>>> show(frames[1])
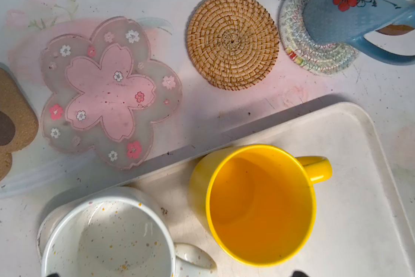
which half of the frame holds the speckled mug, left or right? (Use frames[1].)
Left
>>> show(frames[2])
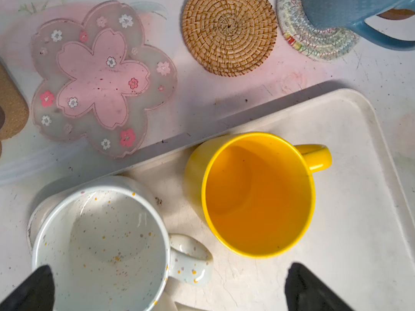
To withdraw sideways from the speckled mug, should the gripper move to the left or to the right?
Right
